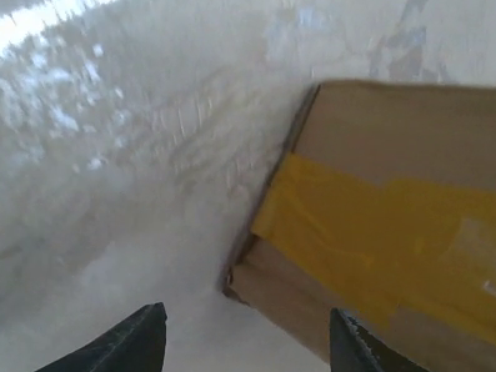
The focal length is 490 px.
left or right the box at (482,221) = Right
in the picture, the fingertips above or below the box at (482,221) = Below
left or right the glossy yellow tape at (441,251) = Right
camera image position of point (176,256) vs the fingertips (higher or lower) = Higher
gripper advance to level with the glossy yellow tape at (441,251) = 2.0 centimeters
